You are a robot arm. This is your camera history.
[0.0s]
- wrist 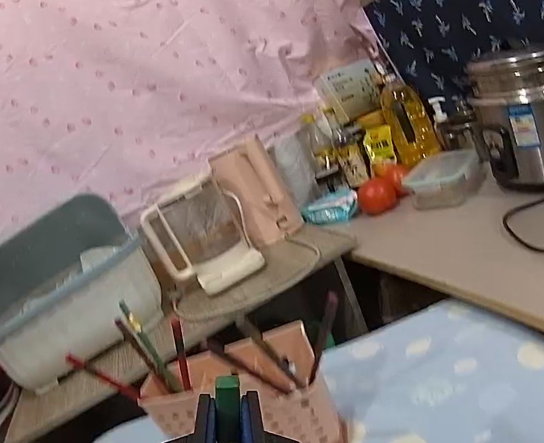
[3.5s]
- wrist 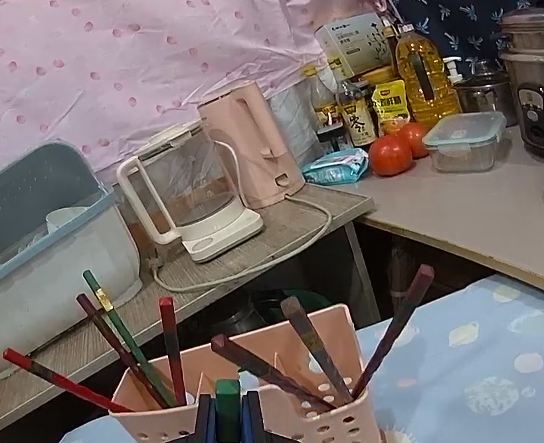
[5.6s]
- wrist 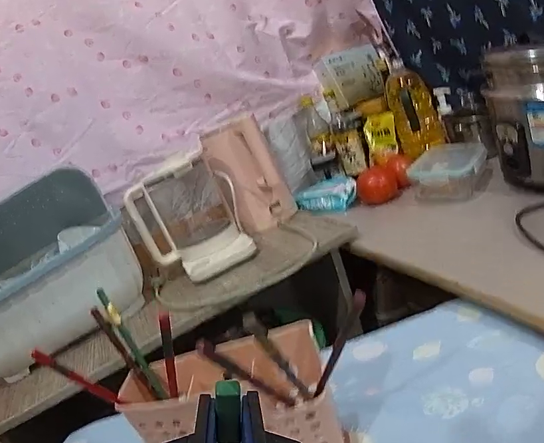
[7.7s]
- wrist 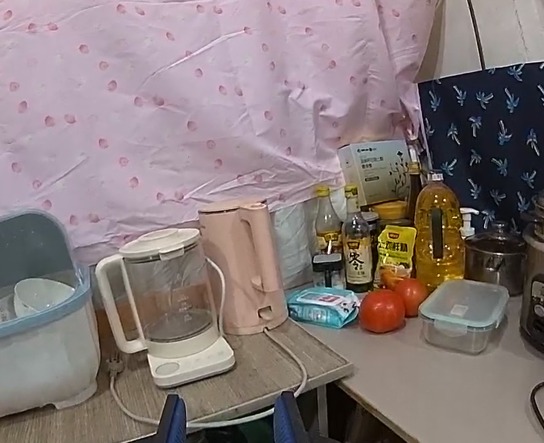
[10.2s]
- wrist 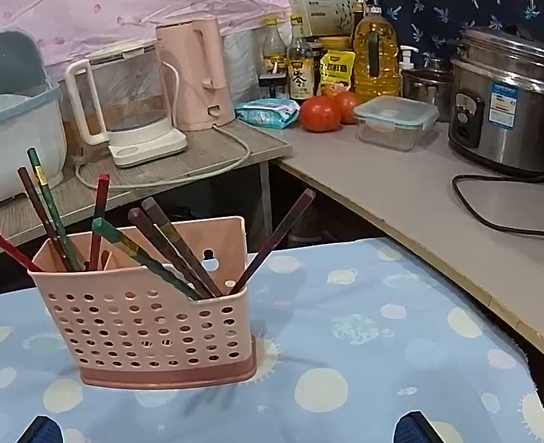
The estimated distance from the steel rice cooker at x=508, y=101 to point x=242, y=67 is 69 cm.
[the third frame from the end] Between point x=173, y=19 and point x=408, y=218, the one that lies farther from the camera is point x=173, y=19.
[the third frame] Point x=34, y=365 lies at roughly 69 cm from the camera.
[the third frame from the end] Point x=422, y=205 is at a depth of 78 cm.
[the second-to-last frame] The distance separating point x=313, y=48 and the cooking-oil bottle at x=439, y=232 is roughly 54 cm.
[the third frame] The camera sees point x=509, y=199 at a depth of 67 cm.
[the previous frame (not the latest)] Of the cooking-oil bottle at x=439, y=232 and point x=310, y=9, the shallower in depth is the cooking-oil bottle at x=439, y=232.
